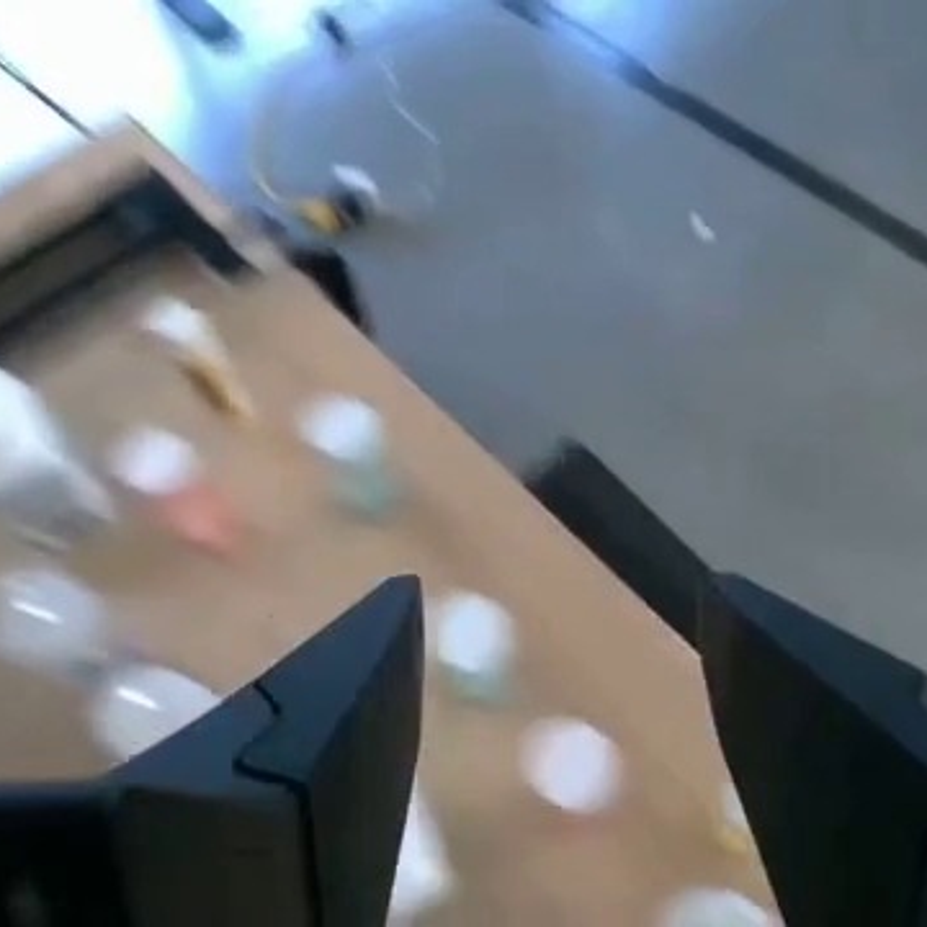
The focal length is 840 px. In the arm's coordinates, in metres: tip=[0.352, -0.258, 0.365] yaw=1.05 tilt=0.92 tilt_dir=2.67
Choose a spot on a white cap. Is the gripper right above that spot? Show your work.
White cap: pixel (572, 760)
Going straight down, the gripper lands at: (565, 846)
Gap right in the picture ~ 0.002 m
Gap up in the picture ~ 0.017 m
Picture right, in the arm's axes = (cos(yaw), sin(yaw)) = (cos(1.05), sin(1.05)) = (0.498, 0.867)
Picture up, in the arm's axes = (-sin(yaw), cos(yaw)) = (-0.867, 0.498)
Move = gap right * picture right + gap up * picture up = 0.002 * (0.498, 0.867) + 0.017 * (-0.867, 0.498) = (-0.014, 0.010) m
New position = tip + move = (0.352, -0.258) + (-0.014, 0.010) = (0.338, -0.248) m
Distance to move = sqrt((-0.014)**2 + 0.010**2) = 0.017 m
Lined up (within 0.02 m)? 0.017 < 0.02, so yes
